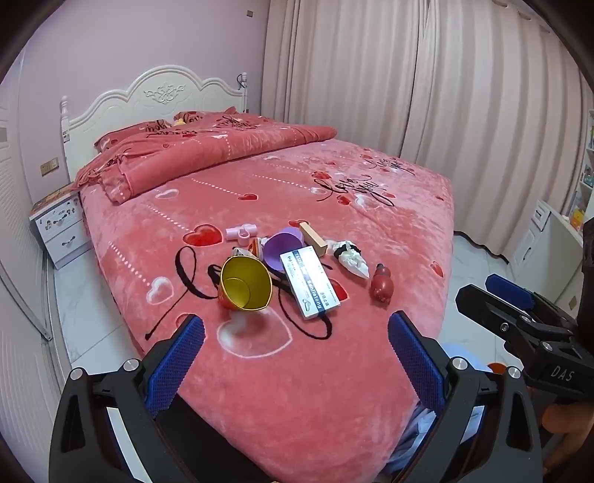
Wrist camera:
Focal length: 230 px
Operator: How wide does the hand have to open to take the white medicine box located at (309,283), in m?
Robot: 0.059
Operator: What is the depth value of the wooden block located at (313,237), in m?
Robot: 0.464
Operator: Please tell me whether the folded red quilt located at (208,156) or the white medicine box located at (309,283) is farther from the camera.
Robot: folded red quilt
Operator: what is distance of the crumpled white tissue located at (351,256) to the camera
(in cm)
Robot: 41.2
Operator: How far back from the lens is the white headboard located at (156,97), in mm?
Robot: 1314
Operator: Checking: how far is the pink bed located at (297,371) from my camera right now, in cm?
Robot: 26.2
